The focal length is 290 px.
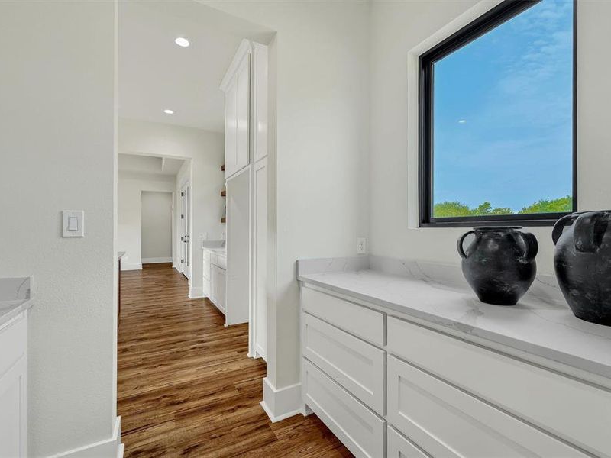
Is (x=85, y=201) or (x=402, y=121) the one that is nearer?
(x=85, y=201)

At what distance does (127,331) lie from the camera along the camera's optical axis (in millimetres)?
3215

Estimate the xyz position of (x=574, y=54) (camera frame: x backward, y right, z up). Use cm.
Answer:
(-114, 108, 70)

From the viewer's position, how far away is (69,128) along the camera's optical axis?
133 cm

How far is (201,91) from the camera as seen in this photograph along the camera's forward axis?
358cm

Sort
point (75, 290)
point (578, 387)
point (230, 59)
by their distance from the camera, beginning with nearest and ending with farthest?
1. point (578, 387)
2. point (75, 290)
3. point (230, 59)

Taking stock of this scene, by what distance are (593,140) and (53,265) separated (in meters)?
2.29

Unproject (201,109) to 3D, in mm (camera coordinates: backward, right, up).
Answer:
(-4096, -1464, 1686)

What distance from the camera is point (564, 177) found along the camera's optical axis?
3.97 ft

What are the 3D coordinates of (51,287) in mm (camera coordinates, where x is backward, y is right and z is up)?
(-1309, -1132, -260)

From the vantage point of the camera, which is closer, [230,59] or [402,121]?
[402,121]

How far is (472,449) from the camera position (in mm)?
876

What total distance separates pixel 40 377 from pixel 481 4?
2.70m

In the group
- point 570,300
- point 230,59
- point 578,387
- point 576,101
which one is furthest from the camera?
point 230,59

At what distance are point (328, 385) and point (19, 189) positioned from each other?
5.57ft

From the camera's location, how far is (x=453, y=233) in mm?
1529

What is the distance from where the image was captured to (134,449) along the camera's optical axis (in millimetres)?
1513

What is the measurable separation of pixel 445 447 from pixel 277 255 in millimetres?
1168

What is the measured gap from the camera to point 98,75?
1367 millimetres

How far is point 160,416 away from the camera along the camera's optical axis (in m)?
1.78

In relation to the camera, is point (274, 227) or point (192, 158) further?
point (192, 158)

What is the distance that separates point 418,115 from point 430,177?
0.40 meters

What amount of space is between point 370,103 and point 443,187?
822 mm
